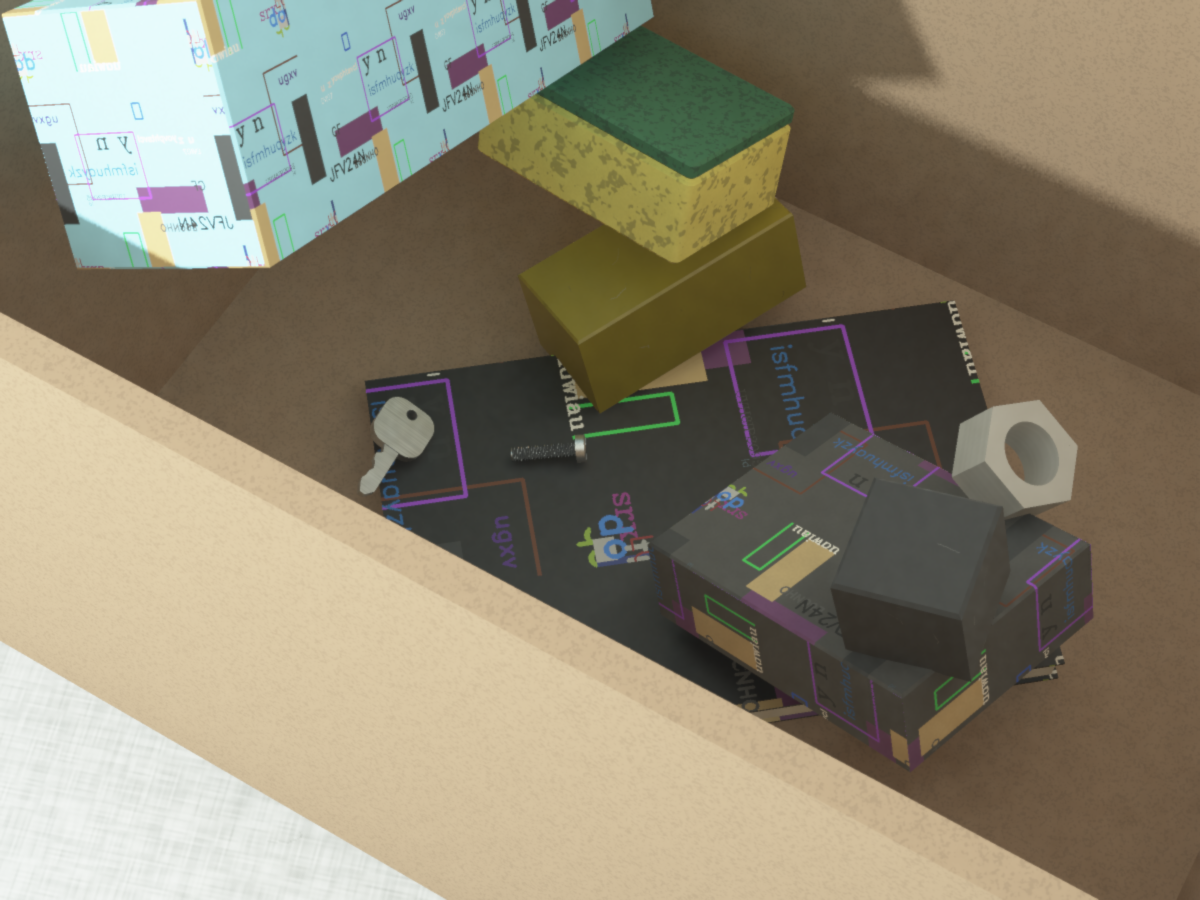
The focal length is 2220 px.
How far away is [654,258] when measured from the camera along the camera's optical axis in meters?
0.748

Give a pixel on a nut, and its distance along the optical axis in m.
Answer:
(1035, 452), 0.681 m

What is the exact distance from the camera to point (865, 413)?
0.763 metres

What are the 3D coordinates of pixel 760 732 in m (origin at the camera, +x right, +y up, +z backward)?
(0.035, -0.061, -0.481)

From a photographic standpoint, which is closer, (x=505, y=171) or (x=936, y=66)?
(x=936, y=66)

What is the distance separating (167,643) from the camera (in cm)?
63.4

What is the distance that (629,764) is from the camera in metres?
0.516

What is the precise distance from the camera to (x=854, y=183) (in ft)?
2.601

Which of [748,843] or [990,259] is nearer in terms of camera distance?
[748,843]

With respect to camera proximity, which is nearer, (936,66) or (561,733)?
(561,733)

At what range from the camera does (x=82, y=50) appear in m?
0.550

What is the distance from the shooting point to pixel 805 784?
475 millimetres

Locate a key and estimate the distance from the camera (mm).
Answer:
(395, 439), 745 mm

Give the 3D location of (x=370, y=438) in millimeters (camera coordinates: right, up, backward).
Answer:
(-79, 4, -769)

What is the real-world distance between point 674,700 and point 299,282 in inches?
14.15

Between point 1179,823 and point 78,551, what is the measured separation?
1.151 feet

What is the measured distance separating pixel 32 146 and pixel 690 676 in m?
0.261

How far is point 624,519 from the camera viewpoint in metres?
0.741

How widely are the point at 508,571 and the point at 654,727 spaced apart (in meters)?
0.244
